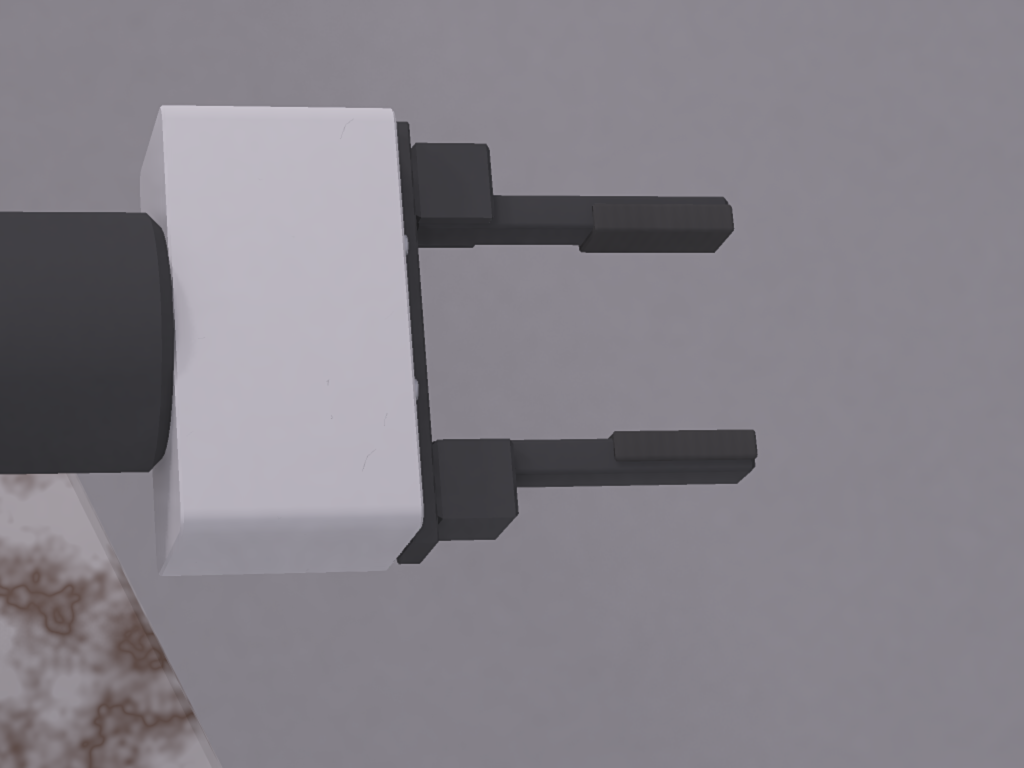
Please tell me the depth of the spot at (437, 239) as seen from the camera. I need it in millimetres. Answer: 693 millimetres
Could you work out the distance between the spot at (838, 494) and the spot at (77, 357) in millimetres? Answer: 1022 millimetres
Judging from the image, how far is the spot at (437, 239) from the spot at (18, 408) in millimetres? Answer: 112 millimetres
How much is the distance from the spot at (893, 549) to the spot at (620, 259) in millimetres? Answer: 222 millimetres
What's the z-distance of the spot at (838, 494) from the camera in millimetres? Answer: 1619 millimetres
